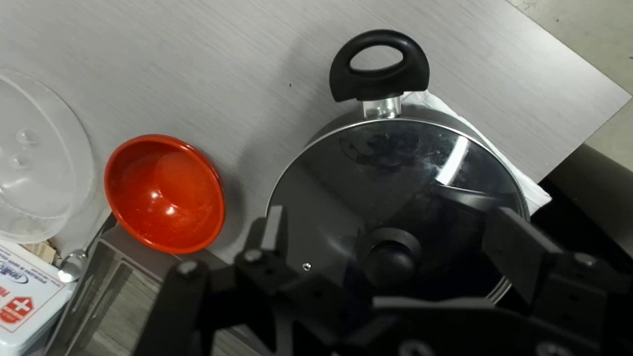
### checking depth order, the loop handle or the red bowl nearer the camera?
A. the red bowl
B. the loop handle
B

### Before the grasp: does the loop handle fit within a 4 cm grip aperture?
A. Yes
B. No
B

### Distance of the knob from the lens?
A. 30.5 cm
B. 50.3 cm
A

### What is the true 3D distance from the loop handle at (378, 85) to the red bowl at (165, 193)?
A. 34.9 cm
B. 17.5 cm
A

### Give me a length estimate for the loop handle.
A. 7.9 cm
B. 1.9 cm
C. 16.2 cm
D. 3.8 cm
A

